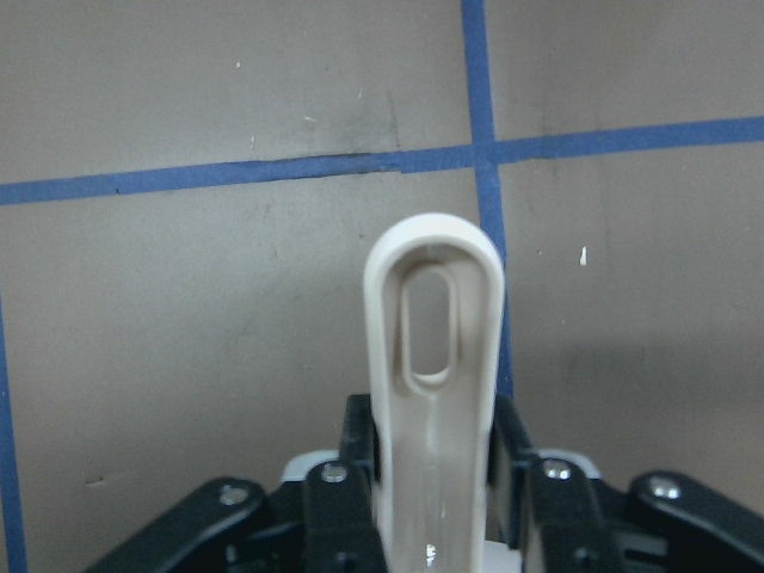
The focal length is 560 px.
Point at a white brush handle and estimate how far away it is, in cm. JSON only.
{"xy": [431, 417], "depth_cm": 15.7}
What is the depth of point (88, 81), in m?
0.258
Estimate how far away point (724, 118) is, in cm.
23.6
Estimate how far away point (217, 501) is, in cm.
10.0
